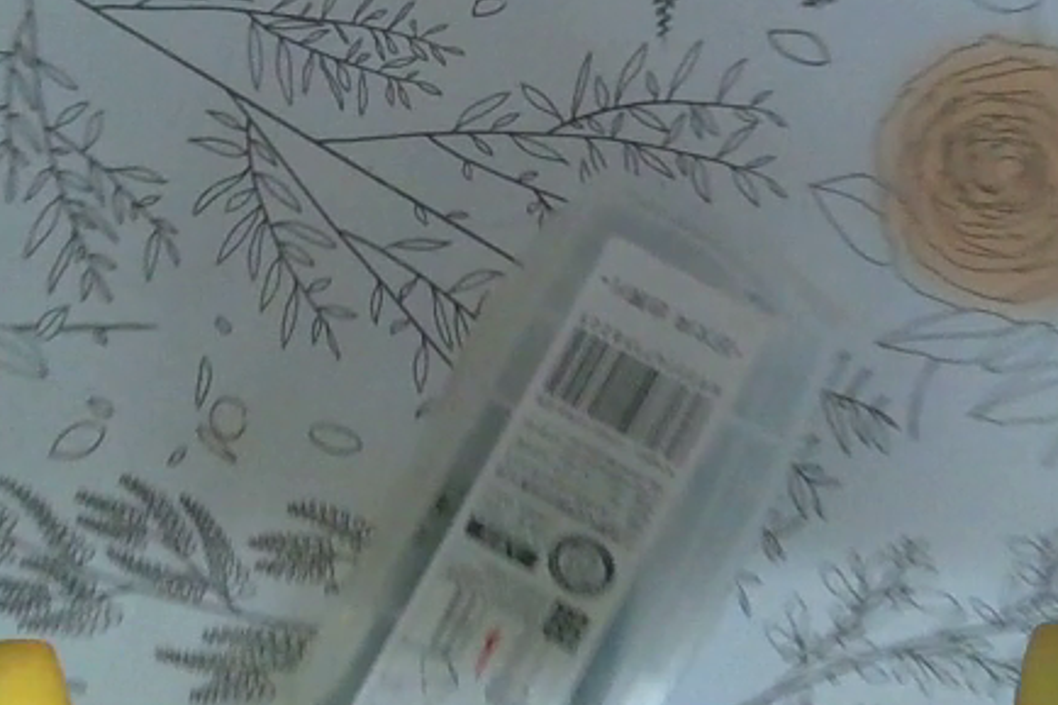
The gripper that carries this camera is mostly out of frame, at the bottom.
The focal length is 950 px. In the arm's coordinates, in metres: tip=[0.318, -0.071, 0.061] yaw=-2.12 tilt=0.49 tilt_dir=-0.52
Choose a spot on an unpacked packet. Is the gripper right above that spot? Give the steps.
Unpacked packet: at (515, 652)
Where the gripper would land: (542, 610)
Offset right in the image ≈ -0.004 m
Offset up in the image ≈ -0.006 m
Image right, in the arm's axes = (cos(yaw), sin(yaw)) = (cos(-2.12), sin(-2.12)) = (-0.522, -0.853)
Image up, in the arm's axes = (-sin(yaw), cos(yaw)) = (0.853, -0.522)
Move = offset right * image right + offset up * image up = -0.004 * (-0.522, -0.853) + (-0.006) * (0.853, -0.522) = (-0.003, 0.007) m
New position = tip + move = (0.318, -0.071) + (-0.003, 0.007) = (0.315, -0.064) m
Distance to move = sqrt((-0.003)^2 + 0.007^2) = 0.008 m
Lined up (within 0.02 m)? 0.008 < 0.02, so yes
